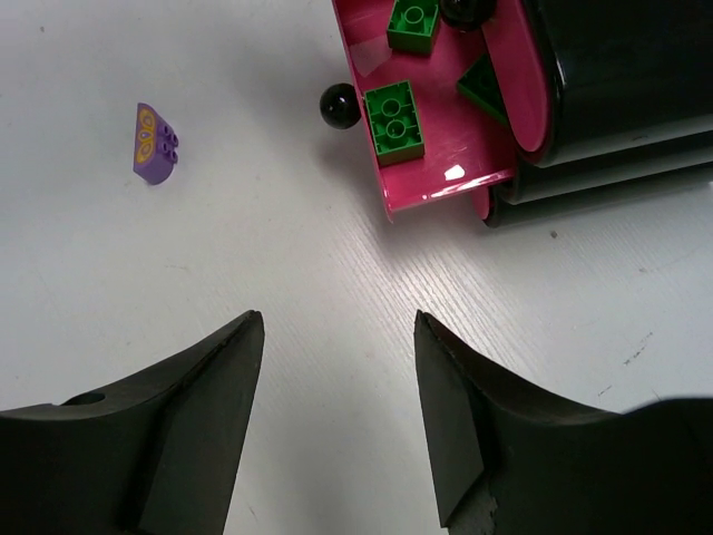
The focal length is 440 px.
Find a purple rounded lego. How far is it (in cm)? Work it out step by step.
Position in the image: (155, 145)
Edges: (153, 184), (158, 115)
Apparent size = √((158 - 153)² + (184 - 115)²) = 69 px
Physical size ≈ 5.9 cm
Depth = focal length · physical size / apparent size = 440 · 5.9 / 69 = 37.6 cm
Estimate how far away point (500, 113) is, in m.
0.283
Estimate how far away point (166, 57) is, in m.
0.418
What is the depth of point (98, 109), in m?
0.414
